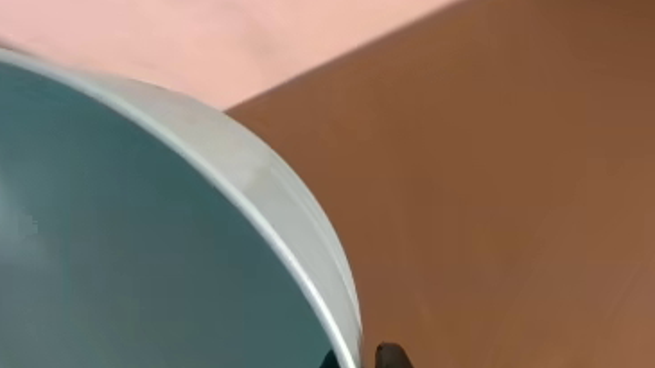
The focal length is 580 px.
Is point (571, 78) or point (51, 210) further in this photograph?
point (571, 78)

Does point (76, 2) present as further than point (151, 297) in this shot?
Yes

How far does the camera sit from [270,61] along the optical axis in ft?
1.602

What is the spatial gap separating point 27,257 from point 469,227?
0.372 m

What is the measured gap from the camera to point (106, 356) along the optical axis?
0.132 m

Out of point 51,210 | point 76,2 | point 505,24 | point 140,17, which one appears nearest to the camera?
point 51,210

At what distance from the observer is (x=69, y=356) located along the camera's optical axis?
5.21 inches

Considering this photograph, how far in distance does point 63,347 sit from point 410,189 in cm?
36.7

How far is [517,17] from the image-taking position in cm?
47.3

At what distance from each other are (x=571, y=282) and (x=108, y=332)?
14.83 inches

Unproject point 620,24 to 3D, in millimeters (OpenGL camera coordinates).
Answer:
(231, 126, -446)

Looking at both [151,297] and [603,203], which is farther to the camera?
[603,203]

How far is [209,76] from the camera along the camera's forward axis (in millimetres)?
479

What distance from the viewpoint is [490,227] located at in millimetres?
451

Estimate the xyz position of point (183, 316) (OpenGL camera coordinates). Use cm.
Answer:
(-3.1, -2.8, -12.6)

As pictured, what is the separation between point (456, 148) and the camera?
0.469m

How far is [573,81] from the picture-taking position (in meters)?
0.450

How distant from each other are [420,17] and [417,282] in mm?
225

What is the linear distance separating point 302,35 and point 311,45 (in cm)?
2.0

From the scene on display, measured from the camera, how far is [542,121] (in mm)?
452

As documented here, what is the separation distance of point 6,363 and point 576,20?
1.500 ft

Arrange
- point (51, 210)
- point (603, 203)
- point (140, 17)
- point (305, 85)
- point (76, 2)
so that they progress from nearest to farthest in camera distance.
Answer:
1. point (51, 210)
2. point (76, 2)
3. point (140, 17)
4. point (603, 203)
5. point (305, 85)

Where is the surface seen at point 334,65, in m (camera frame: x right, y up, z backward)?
(0.007, 0.105, -0.515)
